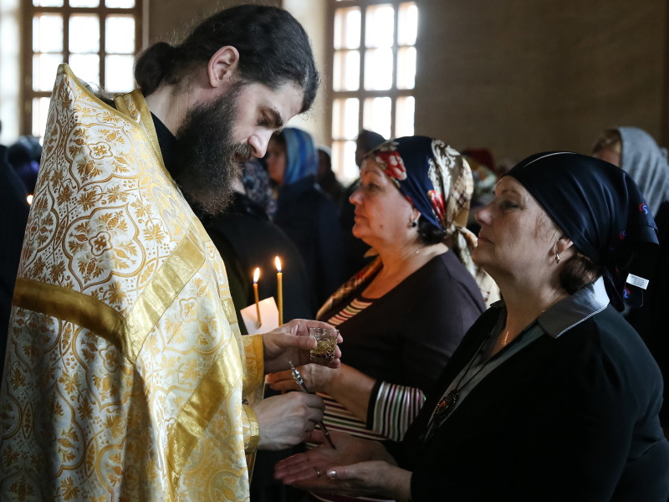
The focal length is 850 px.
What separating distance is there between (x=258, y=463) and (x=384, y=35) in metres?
10.1

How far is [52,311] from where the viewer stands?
65.2 inches

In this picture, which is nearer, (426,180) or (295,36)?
(295,36)

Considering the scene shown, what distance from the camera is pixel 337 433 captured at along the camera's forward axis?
2350 mm

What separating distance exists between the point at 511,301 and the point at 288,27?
3.00 feet

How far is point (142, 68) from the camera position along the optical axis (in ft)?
6.95

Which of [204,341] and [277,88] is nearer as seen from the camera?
[204,341]

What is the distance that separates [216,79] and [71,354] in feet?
2.48

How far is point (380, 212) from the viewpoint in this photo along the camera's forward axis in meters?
3.02

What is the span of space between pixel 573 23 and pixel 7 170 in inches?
326

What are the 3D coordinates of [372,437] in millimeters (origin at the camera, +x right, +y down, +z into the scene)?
(120, 589, 2668)

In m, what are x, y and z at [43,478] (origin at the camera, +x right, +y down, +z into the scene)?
(-0.57, 0.45, 1.68)

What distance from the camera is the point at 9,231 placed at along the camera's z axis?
3.14m

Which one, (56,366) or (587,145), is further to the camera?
(587,145)

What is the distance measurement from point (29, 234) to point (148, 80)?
20.9 inches

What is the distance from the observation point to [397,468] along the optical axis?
6.97ft

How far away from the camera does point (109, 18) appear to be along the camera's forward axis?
12.8m

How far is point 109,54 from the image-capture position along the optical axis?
1292cm

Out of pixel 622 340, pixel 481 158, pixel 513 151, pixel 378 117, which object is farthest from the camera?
pixel 378 117

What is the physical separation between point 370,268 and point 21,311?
1.61 metres

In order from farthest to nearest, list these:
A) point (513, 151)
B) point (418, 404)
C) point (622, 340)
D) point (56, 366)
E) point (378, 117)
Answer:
point (378, 117), point (513, 151), point (418, 404), point (622, 340), point (56, 366)

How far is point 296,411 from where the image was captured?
78.8 inches

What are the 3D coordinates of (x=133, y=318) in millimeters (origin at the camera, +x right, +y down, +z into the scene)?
(-379, 127, 1610)
